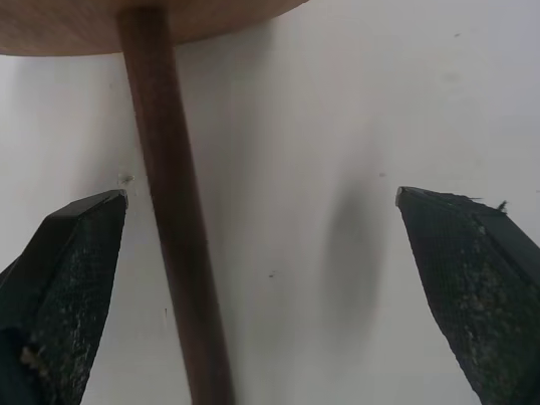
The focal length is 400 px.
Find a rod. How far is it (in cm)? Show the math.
Location: (165, 224)
Opposite edges: (153, 211), (199, 203)
Apparent span = sqrt((199 - 153)^2 + (211 - 203)^2) = 47 px
Physical span ≈ 1.1 cm
Distance = focal length * physical span / apparent span = 400 * 1.1 / 47 = 9.4 cm
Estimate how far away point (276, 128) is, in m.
0.123
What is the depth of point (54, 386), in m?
0.063
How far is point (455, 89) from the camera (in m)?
0.121
